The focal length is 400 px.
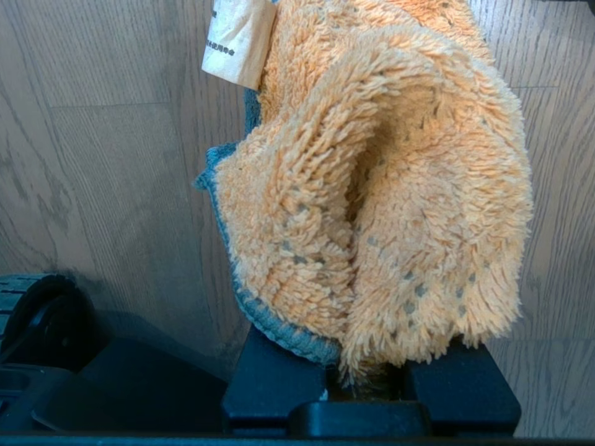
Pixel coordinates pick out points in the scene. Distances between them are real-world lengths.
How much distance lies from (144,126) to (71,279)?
8.21 inches

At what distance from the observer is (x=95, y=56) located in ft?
1.233

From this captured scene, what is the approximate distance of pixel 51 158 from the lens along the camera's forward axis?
417 mm

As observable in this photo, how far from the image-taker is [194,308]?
48.1 centimetres

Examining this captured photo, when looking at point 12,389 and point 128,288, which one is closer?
point 12,389

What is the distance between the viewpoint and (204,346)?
1.655ft

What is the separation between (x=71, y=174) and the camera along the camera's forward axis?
422 millimetres

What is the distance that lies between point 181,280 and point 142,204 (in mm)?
98

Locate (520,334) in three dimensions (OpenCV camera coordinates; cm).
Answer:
(27.5, 13.7, 47.3)

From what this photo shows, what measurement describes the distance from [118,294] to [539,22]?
51.7 cm

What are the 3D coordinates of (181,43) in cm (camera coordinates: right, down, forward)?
(-10.5, -16.4, 36.7)

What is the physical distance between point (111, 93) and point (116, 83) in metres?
0.011

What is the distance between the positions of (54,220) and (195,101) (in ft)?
0.684

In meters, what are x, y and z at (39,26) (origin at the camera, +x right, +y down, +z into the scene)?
(-0.232, -0.177, 0.368)

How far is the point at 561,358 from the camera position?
485mm

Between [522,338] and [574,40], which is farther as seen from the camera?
[522,338]

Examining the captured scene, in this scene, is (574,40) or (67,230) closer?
(574,40)

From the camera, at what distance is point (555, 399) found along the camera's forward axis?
0.511 meters

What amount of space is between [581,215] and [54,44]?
0.552 metres

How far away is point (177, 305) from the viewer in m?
0.481

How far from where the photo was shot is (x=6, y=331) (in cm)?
38.6
